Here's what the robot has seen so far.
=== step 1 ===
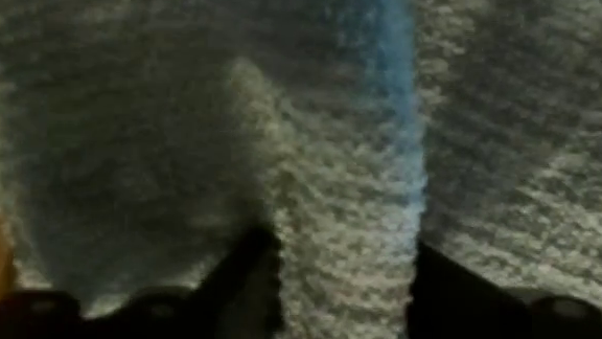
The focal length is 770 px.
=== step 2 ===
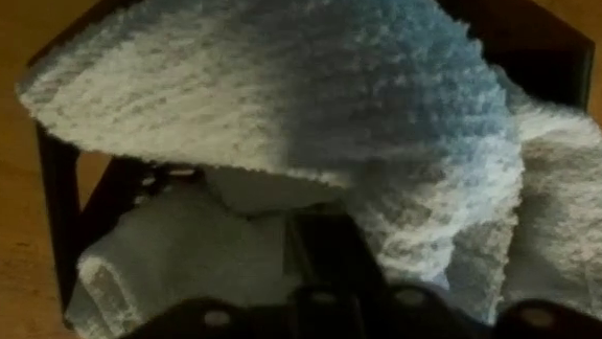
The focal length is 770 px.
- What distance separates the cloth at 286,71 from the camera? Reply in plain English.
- Somewhere near 6.2 inches.
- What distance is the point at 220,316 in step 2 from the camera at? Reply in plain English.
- Its depth is about 4.7 inches.
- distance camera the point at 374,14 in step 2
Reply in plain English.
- Looks like 6.0 inches.
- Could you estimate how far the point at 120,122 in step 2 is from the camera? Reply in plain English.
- 6.6 inches.
